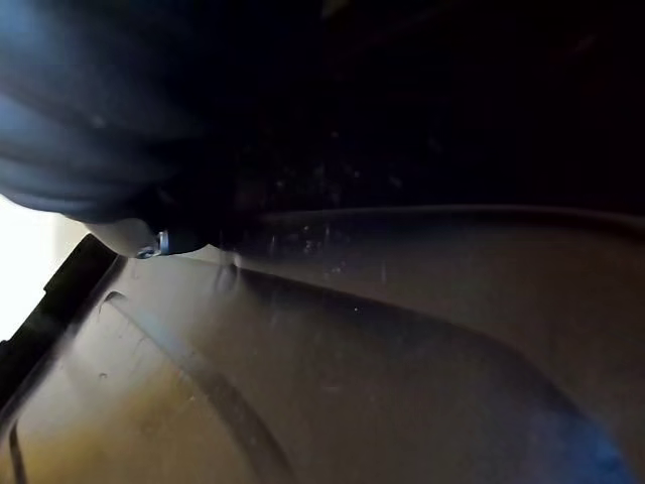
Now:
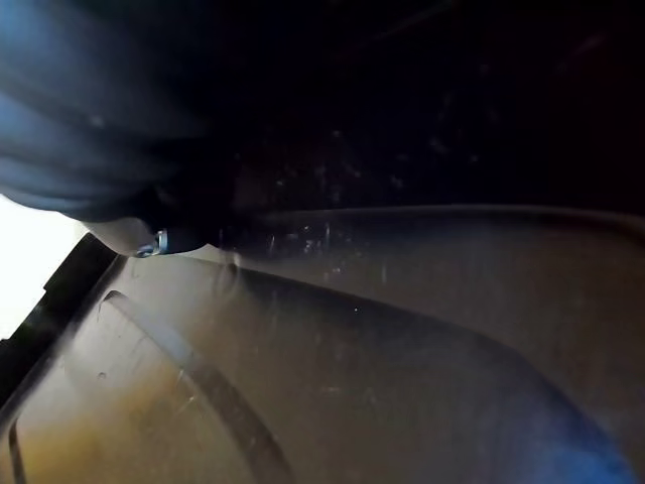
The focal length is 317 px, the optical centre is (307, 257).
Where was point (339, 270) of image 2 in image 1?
moved
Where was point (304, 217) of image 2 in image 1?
moved
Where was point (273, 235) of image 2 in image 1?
moved
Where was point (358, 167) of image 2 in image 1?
moved
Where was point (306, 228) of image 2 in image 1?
moved
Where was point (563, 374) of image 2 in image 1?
on the gripper
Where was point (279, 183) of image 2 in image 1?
moved
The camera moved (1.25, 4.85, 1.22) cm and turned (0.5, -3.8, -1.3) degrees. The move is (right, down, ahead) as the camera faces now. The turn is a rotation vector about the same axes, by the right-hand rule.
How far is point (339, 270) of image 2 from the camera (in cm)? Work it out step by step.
Match in image 1: it moved, so can't triangulate
Depth by eye ≈ 9.7 cm
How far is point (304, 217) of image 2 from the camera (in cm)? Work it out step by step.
Match in image 1: it moved, so can't triangulate
Depth by eye ≈ 10.9 cm
